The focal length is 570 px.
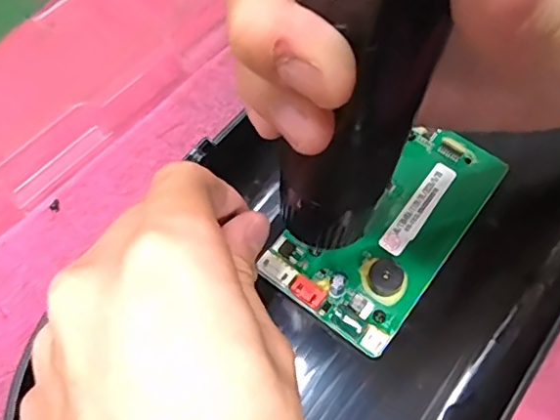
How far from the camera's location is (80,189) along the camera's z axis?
0.257 meters

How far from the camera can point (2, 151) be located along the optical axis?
261 mm

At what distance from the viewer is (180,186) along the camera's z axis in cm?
15.7

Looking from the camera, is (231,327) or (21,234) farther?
(21,234)

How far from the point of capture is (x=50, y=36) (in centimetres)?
28.7

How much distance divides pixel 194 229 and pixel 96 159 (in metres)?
0.143

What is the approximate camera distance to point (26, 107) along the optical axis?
10.68 inches

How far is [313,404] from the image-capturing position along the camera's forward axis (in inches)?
11.22

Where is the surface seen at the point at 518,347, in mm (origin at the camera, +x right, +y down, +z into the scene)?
(94, 54, 223)

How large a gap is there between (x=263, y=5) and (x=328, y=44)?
0.015m

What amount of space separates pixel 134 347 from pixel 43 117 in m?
0.177

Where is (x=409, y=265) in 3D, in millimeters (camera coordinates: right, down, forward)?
(54, 23, 236)

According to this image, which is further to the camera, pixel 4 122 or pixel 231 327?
pixel 4 122

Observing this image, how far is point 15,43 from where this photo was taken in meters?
0.288

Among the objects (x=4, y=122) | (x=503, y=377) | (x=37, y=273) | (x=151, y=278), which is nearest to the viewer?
(x=151, y=278)

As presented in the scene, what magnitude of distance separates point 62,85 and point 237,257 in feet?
0.493

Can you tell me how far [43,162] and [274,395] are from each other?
0.177 meters

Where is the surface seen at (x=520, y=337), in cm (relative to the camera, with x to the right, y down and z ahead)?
(9.6, 5.1, 22.4)

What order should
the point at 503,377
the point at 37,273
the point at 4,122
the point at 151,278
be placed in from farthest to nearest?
the point at 4,122, the point at 37,273, the point at 503,377, the point at 151,278

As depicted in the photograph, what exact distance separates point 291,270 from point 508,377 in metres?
0.094

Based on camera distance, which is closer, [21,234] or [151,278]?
[151,278]

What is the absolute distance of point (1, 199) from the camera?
251mm

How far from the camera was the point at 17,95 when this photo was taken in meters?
0.274
